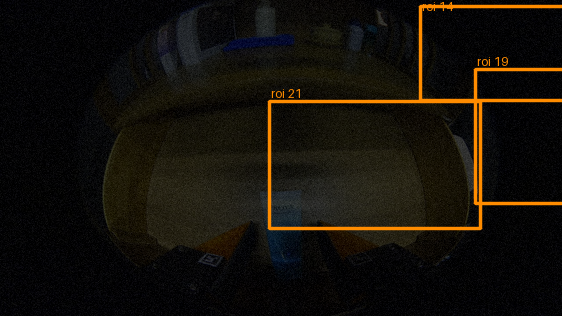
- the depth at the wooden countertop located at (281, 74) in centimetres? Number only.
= 9.5
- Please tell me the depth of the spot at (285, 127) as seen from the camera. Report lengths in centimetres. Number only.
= 21.9
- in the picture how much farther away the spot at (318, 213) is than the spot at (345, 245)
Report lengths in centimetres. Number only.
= 7.0
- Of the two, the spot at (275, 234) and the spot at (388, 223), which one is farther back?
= spot at (388, 223)
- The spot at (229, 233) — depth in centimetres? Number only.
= 11.5
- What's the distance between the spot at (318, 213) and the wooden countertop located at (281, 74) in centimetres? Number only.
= 16.7
